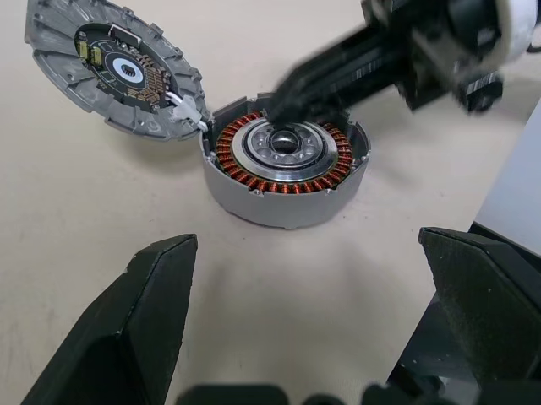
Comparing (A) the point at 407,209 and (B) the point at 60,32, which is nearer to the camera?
(B) the point at 60,32

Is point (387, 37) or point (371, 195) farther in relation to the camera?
point (371, 195)

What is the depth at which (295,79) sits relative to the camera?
6.44 inches

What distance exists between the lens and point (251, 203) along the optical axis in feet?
0.524

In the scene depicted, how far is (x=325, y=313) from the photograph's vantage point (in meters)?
0.143

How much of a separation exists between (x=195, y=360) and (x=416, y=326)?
3.66 inches

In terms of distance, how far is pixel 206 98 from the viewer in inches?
9.33

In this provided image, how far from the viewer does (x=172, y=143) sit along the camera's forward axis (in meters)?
0.203

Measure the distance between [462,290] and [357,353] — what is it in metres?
0.065

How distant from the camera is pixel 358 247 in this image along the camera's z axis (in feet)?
0.550

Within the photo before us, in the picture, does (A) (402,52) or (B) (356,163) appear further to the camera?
(B) (356,163)

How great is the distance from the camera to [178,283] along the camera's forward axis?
8.8 cm

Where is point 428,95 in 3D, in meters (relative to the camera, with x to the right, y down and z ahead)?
(0.078, -0.054, 0.164)

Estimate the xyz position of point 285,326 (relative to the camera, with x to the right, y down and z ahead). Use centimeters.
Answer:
(0.6, 5.1, 13.8)

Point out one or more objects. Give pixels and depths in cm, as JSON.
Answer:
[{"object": "motor housing", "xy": [286, 173], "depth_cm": 16.7}, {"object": "lid", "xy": [118, 71], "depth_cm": 16.3}]

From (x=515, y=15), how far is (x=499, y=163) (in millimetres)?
119

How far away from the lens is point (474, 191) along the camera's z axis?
201 millimetres

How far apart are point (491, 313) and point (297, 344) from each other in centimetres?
7.9
